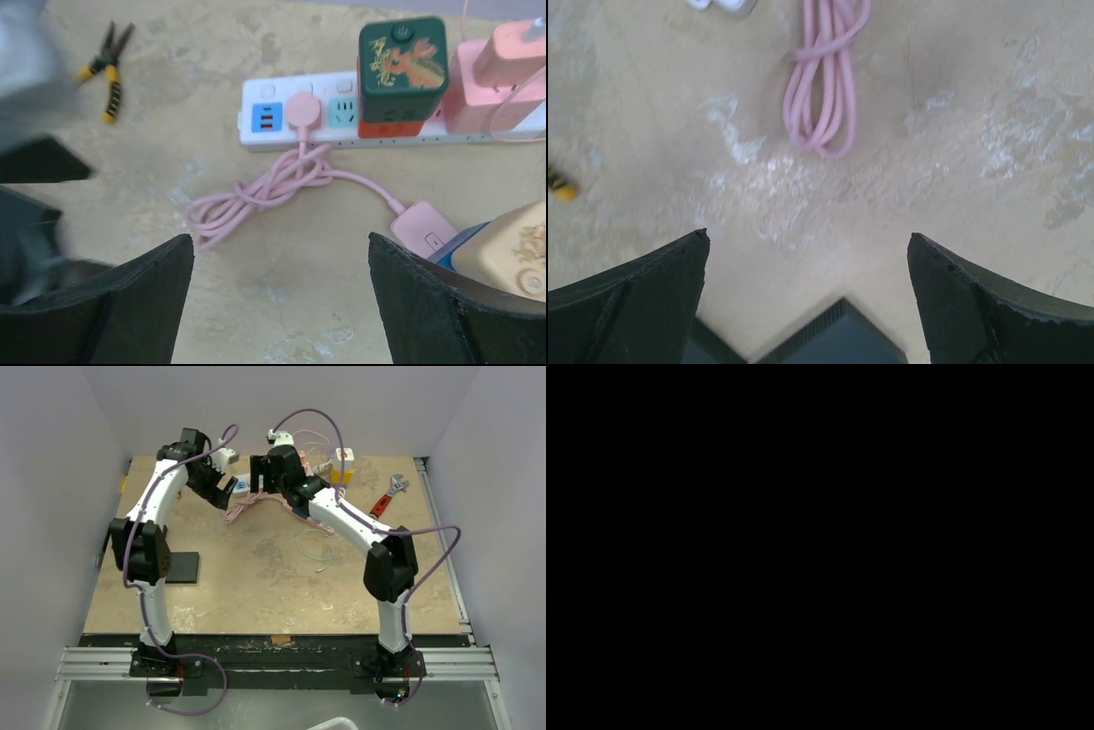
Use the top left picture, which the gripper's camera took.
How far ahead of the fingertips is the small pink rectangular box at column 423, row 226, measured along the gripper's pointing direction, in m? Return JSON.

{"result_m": 0.097}

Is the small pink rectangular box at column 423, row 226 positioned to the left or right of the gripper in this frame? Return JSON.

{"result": "right"}

